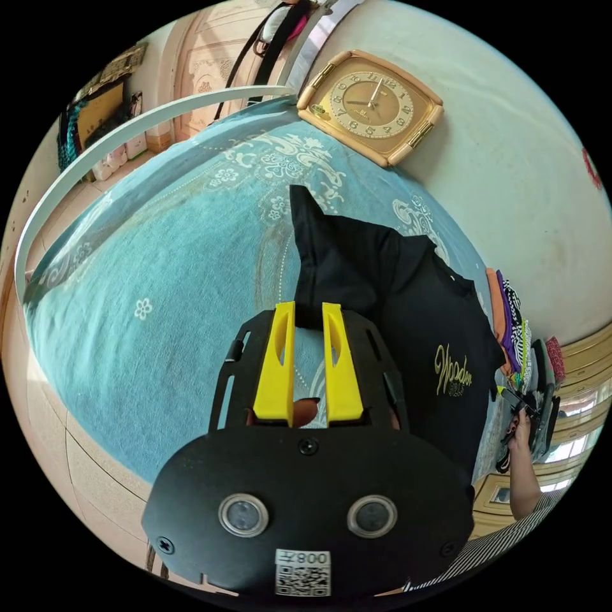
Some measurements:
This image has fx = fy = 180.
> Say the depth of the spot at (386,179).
42.3 centimetres
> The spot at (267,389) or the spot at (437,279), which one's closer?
The spot at (267,389)
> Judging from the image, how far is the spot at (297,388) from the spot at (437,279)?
40.4 centimetres
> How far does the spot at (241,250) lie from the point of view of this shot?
21.4 centimetres
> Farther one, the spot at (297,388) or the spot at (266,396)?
The spot at (297,388)
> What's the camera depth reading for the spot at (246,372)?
7.6 centimetres
